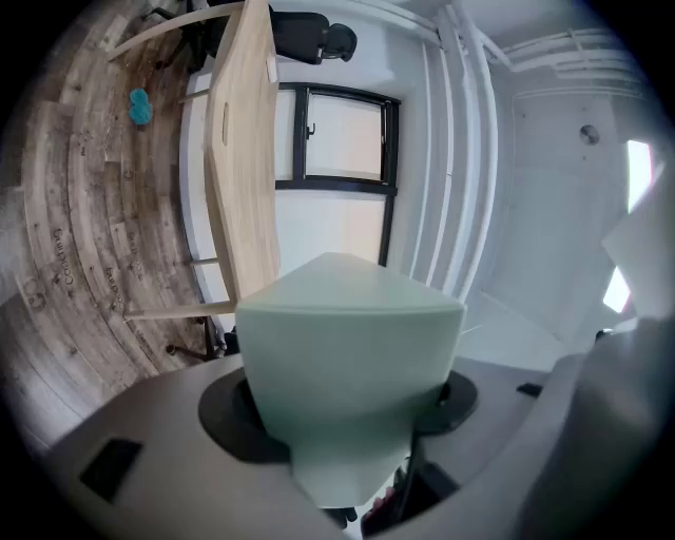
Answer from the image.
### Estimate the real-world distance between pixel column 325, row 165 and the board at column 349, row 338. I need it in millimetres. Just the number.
1411

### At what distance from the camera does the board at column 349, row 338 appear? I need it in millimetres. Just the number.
50

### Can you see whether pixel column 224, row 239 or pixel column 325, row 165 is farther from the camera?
pixel column 325, row 165

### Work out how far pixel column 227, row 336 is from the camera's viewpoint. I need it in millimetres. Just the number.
787

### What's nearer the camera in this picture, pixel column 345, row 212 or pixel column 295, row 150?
pixel column 295, row 150

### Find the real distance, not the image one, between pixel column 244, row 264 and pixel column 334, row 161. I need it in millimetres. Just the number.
1152

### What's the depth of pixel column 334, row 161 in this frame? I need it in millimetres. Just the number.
1160

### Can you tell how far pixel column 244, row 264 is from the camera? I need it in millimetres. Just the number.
441

